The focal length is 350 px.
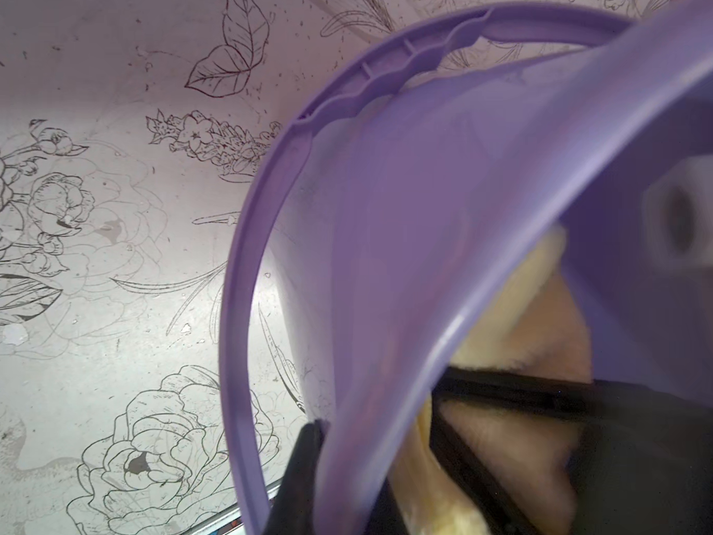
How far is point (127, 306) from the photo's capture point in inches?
8.33

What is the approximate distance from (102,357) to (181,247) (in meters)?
0.079

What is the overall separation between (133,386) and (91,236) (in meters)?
0.096

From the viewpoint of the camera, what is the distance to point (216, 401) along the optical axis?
0.854 feet

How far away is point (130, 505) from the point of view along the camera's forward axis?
0.808ft

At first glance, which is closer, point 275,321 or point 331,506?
point 331,506

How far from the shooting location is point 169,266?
218 millimetres

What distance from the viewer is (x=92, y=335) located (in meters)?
0.206

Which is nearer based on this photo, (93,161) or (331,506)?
(331,506)

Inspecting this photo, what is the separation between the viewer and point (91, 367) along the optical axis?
0.689 ft

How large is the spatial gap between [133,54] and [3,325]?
156 mm

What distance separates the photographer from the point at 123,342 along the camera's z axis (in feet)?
0.708

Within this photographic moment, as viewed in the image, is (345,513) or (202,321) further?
(202,321)

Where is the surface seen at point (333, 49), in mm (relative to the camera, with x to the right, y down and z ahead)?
(-17, -144, 238)

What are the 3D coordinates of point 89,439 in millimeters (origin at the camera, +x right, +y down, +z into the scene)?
(-172, 103, 221)

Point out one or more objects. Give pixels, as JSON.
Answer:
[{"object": "purple bucket", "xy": [394, 223]}]

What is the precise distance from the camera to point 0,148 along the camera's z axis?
16.2 centimetres

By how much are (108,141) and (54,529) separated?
23.5 cm
